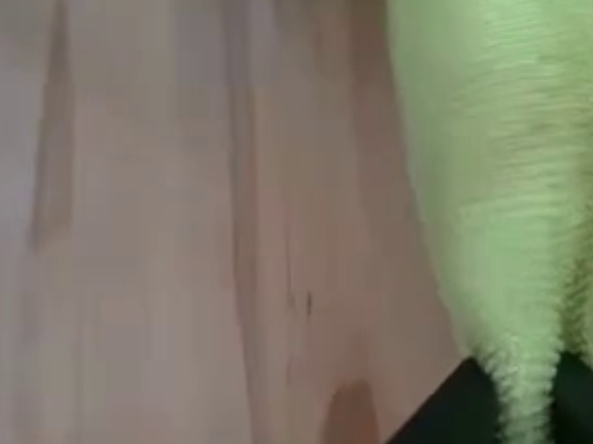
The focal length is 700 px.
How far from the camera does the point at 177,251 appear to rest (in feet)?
0.635

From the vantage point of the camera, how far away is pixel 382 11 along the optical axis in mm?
151

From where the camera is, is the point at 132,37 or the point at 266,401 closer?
the point at 266,401

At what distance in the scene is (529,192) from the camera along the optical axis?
101mm

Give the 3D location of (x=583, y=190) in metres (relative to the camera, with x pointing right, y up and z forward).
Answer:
(0.042, 0.005, 0.099)

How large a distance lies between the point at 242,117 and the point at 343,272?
5.5cm

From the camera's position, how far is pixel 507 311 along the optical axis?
0.307 feet

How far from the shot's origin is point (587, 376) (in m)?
0.089

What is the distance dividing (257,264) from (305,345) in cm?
2.6

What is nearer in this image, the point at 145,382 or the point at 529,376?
the point at 529,376

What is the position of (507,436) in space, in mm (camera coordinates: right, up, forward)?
(27, -27, 84)

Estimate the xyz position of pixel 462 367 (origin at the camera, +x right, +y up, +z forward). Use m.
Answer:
(0.023, -0.021, 0.097)

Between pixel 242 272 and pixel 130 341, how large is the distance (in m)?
0.049

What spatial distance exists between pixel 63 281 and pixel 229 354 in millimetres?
89

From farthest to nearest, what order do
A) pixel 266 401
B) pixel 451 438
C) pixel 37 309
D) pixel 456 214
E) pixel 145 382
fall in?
pixel 37 309, pixel 145 382, pixel 266 401, pixel 456 214, pixel 451 438

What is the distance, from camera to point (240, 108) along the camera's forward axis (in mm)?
183

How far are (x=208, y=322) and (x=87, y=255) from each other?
66 millimetres

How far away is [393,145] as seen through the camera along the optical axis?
0.142 m

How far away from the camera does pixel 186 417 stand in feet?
0.588

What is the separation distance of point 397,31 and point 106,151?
0.406 ft

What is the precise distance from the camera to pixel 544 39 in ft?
0.358

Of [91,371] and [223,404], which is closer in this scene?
[223,404]

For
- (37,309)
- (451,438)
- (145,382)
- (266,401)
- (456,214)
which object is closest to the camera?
(451,438)
